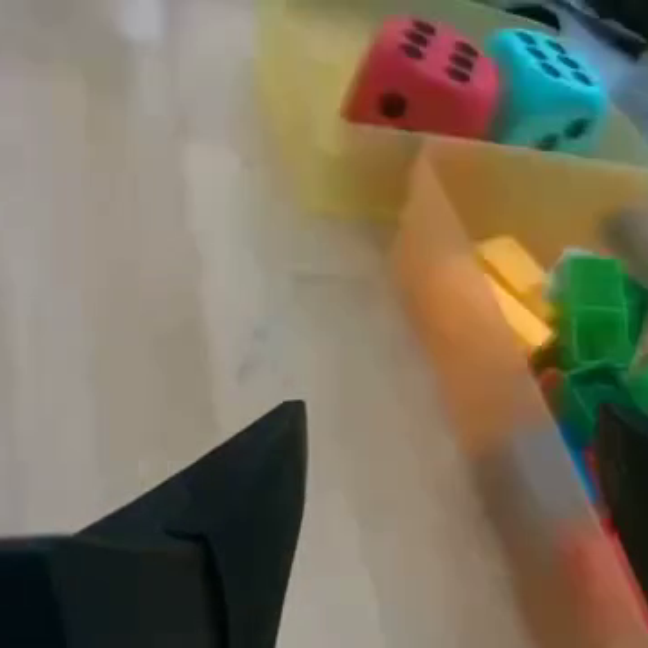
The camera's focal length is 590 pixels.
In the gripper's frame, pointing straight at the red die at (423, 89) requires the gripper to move up.
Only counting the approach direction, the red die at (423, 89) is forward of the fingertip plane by 245 millimetres.
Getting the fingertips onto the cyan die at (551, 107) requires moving 78 millimetres right, 57 millimetres up and 276 millimetres forward.
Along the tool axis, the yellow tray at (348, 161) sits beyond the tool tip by 225 millimetres.
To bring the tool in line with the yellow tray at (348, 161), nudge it left.
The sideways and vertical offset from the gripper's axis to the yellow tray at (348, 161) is 39 millimetres left and 30 millimetres up.
